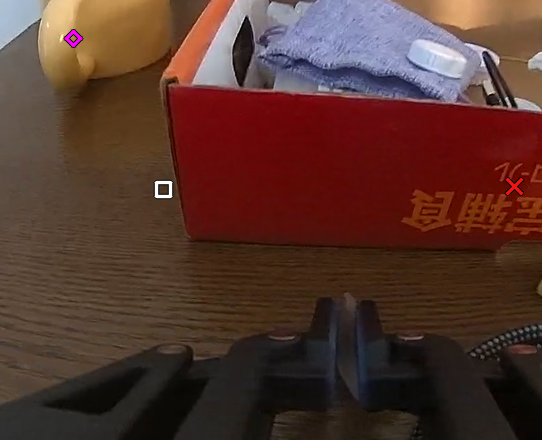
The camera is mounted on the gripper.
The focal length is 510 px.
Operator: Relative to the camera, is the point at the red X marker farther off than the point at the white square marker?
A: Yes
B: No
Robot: B
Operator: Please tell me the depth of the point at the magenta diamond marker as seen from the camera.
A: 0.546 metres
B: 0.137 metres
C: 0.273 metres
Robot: C
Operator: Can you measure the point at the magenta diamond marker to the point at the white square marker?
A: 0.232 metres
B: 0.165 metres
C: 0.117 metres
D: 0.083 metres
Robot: C
